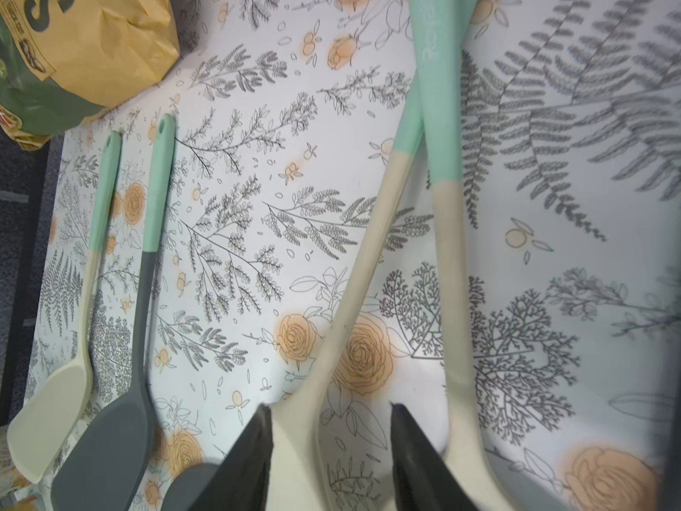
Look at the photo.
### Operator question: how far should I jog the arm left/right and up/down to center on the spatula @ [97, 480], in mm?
183 mm left and 160 mm down in the gripper's own frame.

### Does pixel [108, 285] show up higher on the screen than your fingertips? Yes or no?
Yes.

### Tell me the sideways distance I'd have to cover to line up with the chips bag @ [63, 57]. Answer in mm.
About 220 mm left.

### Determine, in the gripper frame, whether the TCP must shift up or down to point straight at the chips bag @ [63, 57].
In the end effector's frame, pointing straight at the chips bag @ [63, 57] requires the gripper to move up.

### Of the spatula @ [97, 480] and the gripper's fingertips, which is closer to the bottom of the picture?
The spatula @ [97, 480] is closer to the bottom edge than the gripper's fingertips.

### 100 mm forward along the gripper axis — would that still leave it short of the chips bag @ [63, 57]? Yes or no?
yes

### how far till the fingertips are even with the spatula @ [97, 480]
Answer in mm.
Roughly 65 mm.

